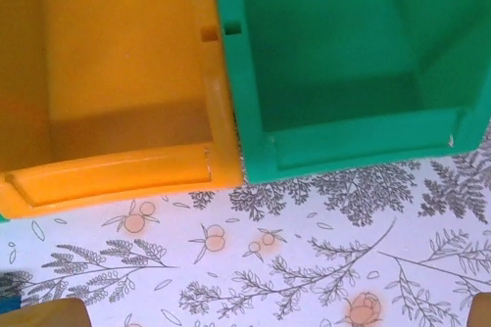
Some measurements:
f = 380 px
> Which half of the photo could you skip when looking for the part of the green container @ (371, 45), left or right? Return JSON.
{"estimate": "left"}
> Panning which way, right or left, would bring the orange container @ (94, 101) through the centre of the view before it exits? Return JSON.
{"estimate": "left"}
